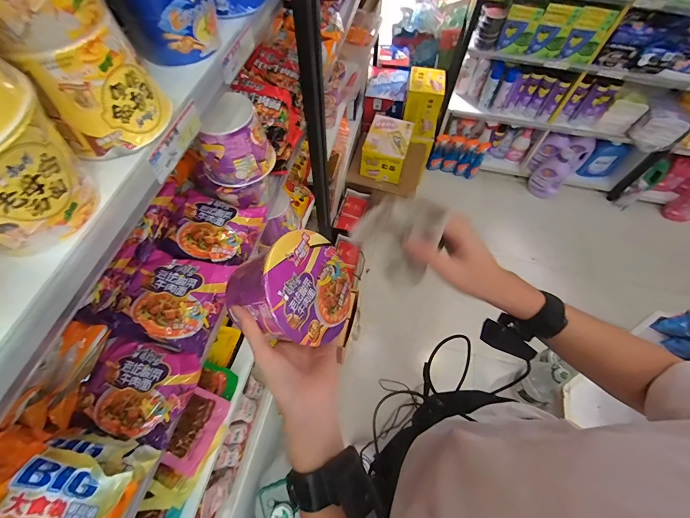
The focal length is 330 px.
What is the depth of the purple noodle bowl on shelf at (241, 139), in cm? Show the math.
Edges: (235, 92), (235, 187)
True size: about 16.7 cm
Size in the image = 187 - 92 = 95 px
Depth = focal length * true size / size in the image = 330 * 16.7 / 95 = 58.0 cm
